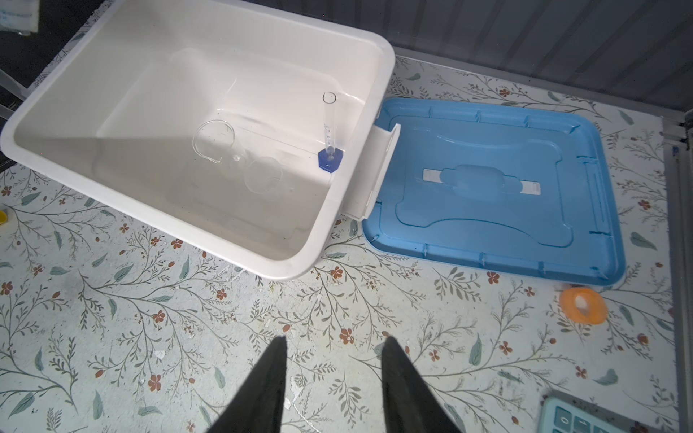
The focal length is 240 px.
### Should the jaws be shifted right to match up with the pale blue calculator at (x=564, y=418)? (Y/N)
Y

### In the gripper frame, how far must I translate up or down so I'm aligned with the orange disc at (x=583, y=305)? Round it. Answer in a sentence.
The TCP, moving up or down in the end effector's frame to center on the orange disc at (x=583, y=305), needs to go 14 centimeters down.

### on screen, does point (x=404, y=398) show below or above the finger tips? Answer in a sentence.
Point (x=404, y=398) appears below the finger tips in the frame.

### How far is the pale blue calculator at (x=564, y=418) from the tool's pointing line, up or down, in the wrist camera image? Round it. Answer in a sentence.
Looking through the wrist camera, the vertical separation between the gripper's forward line and the pale blue calculator at (x=564, y=418) is 22 centimeters down.

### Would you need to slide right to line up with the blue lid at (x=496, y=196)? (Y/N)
Y

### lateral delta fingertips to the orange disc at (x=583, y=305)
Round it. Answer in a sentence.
Seen from the wrist camera, the orange disc at (x=583, y=305) is offset from the fingertips by 31 centimeters right.

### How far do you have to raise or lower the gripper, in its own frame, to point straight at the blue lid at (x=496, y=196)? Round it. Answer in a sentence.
The up/down offset of the blue lid at (x=496, y=196) from the tool axis, in the end effector's frame, is 5 centimeters down.

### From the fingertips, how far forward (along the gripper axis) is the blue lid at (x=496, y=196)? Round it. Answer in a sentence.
In the gripper's forward direction, the gap from the tips to the blue lid at (x=496, y=196) measures 26 centimeters.

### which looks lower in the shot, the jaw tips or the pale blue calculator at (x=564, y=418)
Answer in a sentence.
The pale blue calculator at (x=564, y=418) is lower in the shot.

